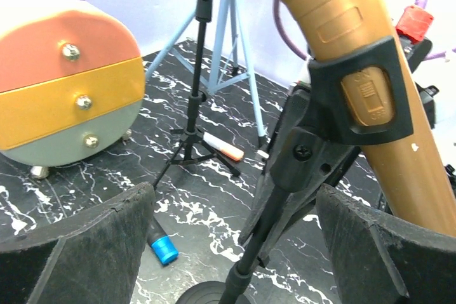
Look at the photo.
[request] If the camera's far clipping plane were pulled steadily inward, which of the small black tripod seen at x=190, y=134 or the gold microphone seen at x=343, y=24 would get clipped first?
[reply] the small black tripod
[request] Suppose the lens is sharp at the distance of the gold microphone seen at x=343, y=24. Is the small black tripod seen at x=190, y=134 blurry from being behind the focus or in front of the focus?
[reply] behind the focus
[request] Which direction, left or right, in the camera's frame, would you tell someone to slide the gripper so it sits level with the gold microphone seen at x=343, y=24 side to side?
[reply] right
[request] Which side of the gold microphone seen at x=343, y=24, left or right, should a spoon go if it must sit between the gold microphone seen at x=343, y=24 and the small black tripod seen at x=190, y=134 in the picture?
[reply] left
